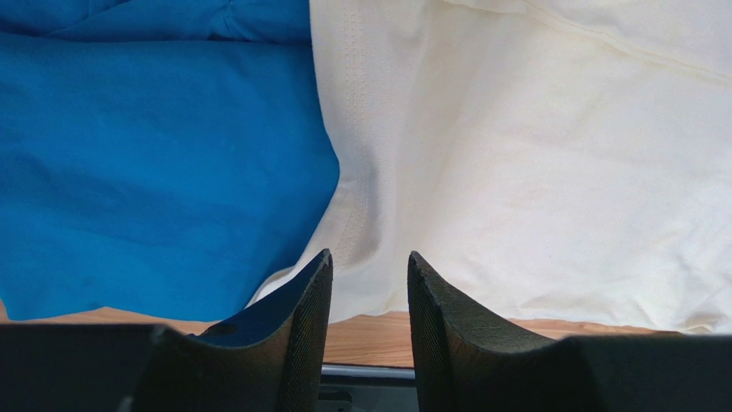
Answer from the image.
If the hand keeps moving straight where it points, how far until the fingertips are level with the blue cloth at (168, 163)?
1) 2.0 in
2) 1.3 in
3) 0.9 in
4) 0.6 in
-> 1
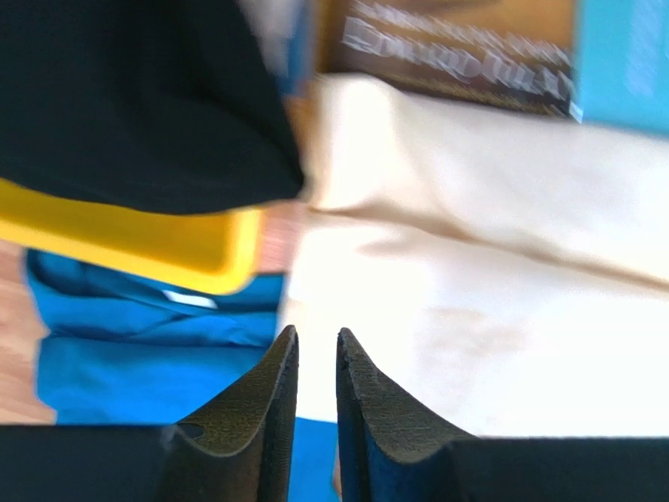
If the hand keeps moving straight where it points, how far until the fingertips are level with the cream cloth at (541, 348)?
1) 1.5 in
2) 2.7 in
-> 2
